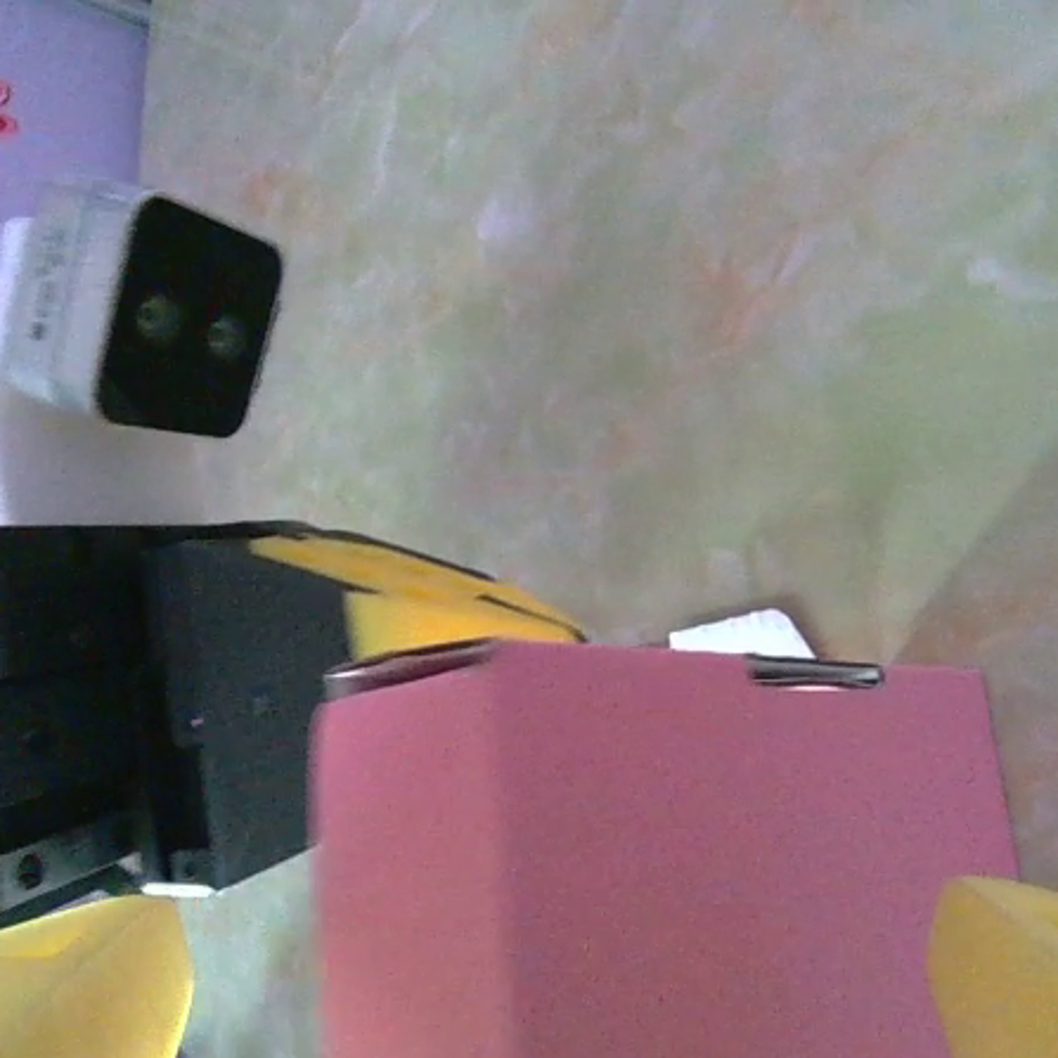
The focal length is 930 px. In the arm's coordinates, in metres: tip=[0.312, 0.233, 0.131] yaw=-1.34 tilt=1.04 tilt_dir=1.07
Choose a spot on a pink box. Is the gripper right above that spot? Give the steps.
Pink box: at (633, 881)
Spot straight below the gripper: (558, 930)
Gap right in the picture ≈ 0.000 m
Gap up in the picture ≈ 0.003 m
Picture right, in the arm's axes = (cos(yaw), sin(yaw)) = (cos(-1.34), sin(-1.34)) = (0.229, -0.973)
Picture up, in the arm's axes = (-sin(yaw), cos(yaw)) = (0.973, 0.229)
Move = gap right · picture right + gap up · picture up = 0.000 · (0.229, -0.973) + 0.003 · (0.973, 0.229) = (0.003, 0.001) m
New position = tip + move = (0.312, 0.233) + (0.003, 0.001) = (0.315, 0.234) m
Length of the move = √(0.003² + 0.001²) = 0.003 m
Lined up (within 0.02 m)? 0.003 < 0.02, so yes
